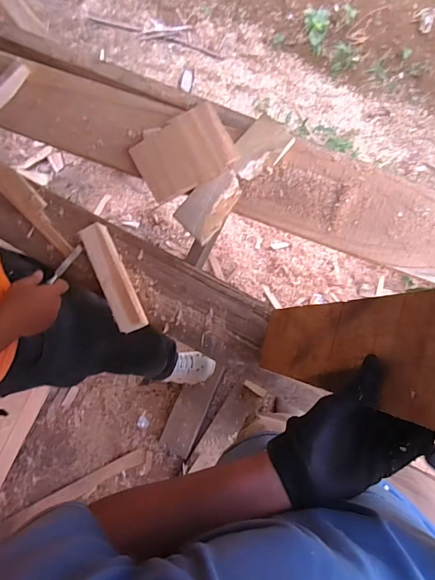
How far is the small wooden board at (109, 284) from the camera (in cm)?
80.6
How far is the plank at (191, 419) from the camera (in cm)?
142.4
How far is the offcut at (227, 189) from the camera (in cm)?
79.9
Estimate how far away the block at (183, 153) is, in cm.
80.2
